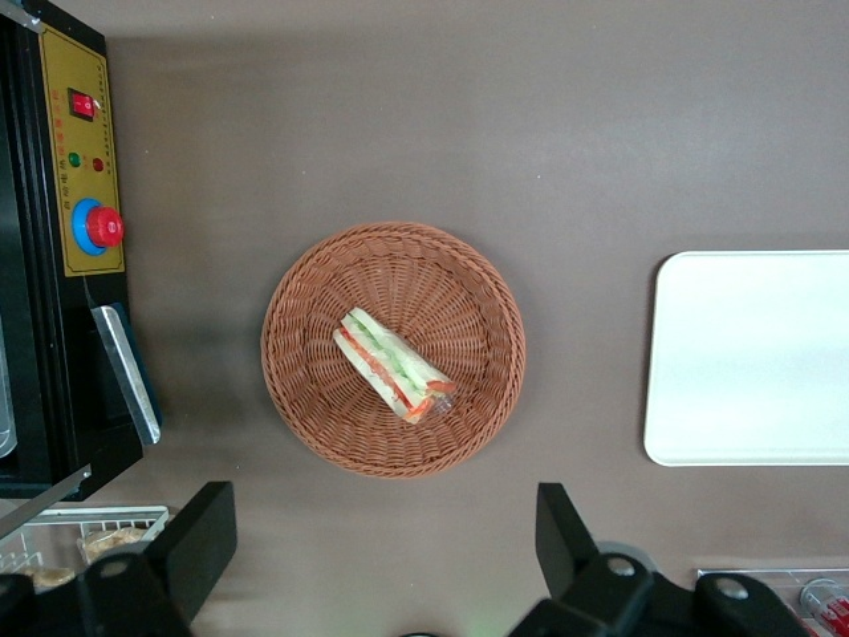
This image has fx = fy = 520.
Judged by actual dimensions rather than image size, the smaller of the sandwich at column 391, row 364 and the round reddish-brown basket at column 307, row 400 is the sandwich.
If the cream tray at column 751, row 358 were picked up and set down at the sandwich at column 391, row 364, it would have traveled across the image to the left.
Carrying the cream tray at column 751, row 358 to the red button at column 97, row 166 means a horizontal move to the left in the frame.
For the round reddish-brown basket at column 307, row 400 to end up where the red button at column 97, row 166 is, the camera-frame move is 21.0 cm to the left, 25.8 cm up and 6.4 cm back.
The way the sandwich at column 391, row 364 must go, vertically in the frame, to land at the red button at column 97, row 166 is up.
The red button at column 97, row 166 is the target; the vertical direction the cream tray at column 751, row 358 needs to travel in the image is up.
